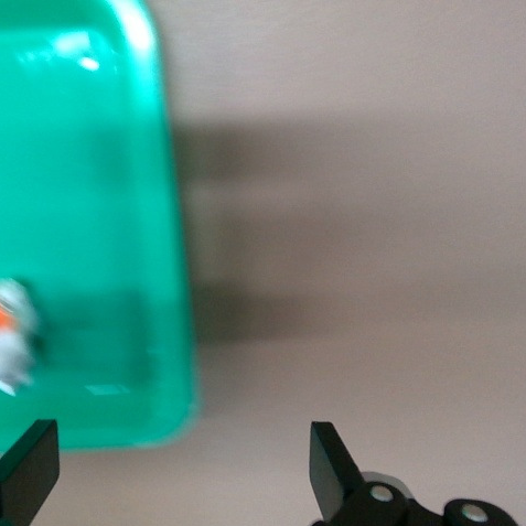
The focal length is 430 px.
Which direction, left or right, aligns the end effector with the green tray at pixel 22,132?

Left, as far as I can tell.

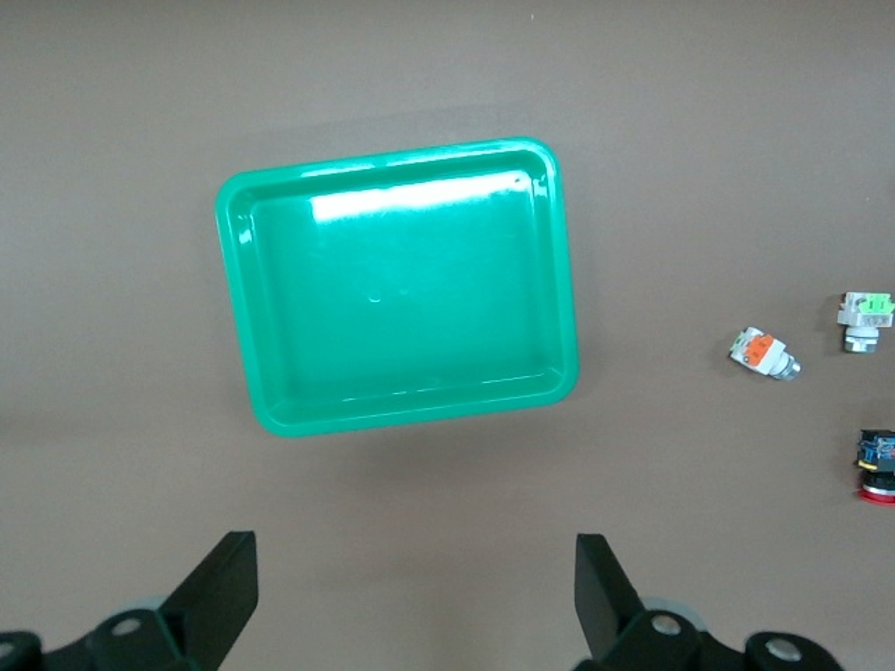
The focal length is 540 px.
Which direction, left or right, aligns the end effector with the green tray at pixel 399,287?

Left, as far as I can tell.

